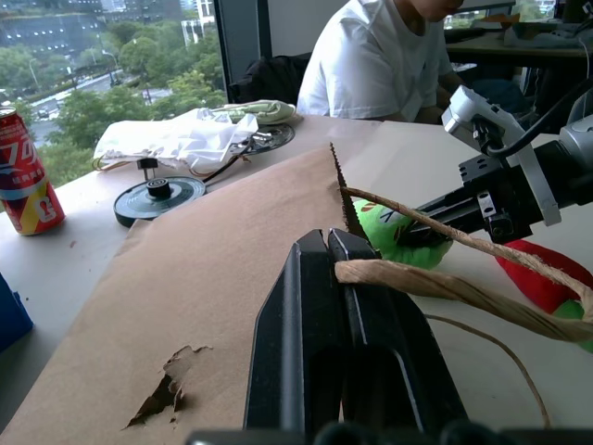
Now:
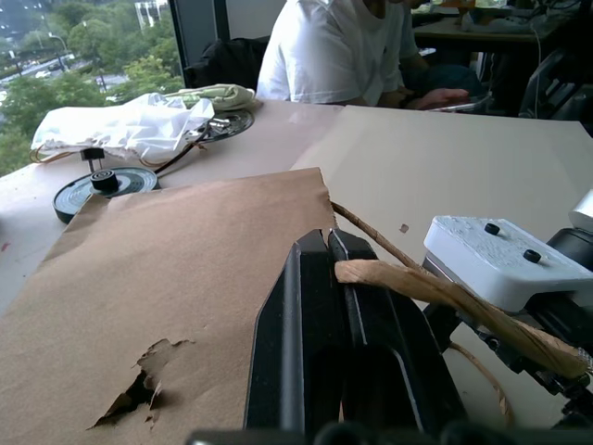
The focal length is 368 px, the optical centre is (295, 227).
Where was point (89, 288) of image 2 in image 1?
[174, 281]
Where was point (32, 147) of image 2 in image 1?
[95, 157]
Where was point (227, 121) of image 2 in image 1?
[269, 135]
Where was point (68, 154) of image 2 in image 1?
[125, 163]
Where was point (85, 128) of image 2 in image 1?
[141, 140]
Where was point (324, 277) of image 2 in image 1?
on the gripper
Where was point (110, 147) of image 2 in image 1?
[163, 158]
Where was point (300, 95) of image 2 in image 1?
[339, 110]
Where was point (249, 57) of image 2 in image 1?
[291, 74]
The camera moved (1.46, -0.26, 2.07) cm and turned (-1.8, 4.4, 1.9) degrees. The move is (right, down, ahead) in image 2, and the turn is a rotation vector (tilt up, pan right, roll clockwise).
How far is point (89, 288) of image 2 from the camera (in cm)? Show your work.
In image 1: (174, 281)
Lens distortion: small
Corrected for the turn = (174, 281) rotated by (1.8, -4.4, -1.9) degrees = (144, 275)
Disparity in x = 144 - 89 = 55 px
Pixels from centre = 144 - 295 = -151 px
Depth = (focal length * move right - pixels from centre * move ahead) / disparity = (368 * 1.46 - (-151) * 2.07) / 55 = (537.28 - (-312.57)) / 55 = 849.85 / 55 = 15.5 cm
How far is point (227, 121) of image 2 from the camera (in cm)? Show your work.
In image 1: (269, 135)
Lens distortion: small
Corrected for the turn = (269, 135) rotated by (1.8, -4.4, -1.9) degrees = (237, 123)
Disparity in x = 237 - 227 = 10 px
Pixels from centre = 237 - 295 = -58 px
Depth = (focal length * move right - pixels from centre * move ahead) / disparity = (368 * 1.46 - (-58) * 2.07) / 10 = (537.28 - (-120.06)) / 10 = 657.34 / 10 = 65.7 cm
